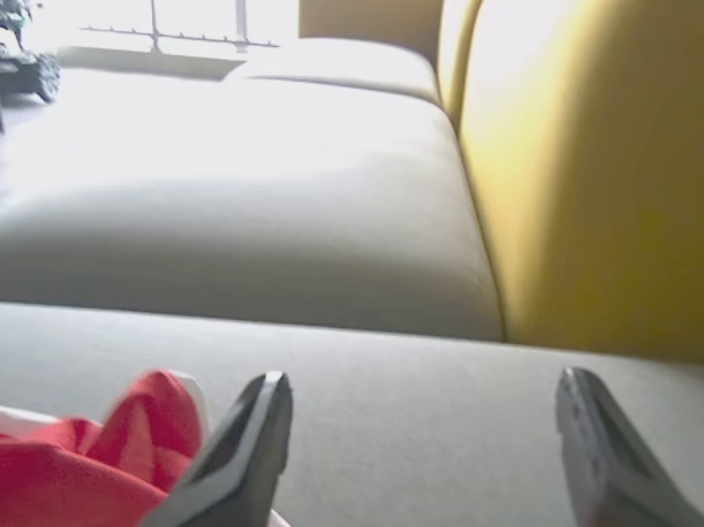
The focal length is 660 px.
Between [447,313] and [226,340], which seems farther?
[447,313]

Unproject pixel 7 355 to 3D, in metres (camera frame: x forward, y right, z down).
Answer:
(0.418, -0.209, 0.057)

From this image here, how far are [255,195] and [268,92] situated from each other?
732 millimetres

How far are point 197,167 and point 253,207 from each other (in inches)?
6.53

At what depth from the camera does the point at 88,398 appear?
0.373 meters

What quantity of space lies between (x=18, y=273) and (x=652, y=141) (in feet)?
1.931

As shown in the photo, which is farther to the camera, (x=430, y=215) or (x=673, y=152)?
(x=430, y=215)

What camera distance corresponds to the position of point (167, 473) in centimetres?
25.9

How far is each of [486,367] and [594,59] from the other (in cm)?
28.1

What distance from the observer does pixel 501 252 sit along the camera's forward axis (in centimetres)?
76.9

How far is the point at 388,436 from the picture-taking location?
0.350 metres

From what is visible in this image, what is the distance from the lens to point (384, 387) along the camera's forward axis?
40.0 centimetres

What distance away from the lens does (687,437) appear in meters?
0.371

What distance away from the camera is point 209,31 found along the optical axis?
13.055ft

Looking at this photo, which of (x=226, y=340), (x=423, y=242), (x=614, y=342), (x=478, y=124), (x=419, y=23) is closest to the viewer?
(x=226, y=340)

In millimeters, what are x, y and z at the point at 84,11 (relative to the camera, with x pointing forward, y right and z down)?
(3982, -1483, -1396)

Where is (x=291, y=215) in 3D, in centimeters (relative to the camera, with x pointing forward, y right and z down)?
(73.3, -6.4, -5.0)

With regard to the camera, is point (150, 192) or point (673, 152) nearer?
point (673, 152)

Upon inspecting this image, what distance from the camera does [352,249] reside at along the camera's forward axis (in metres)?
0.684

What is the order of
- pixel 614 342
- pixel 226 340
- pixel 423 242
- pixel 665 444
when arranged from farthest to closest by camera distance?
pixel 423 242 > pixel 614 342 > pixel 226 340 > pixel 665 444

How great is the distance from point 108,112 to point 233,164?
228.7 centimetres

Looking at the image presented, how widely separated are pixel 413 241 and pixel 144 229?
0.275 meters

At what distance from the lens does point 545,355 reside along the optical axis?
477mm
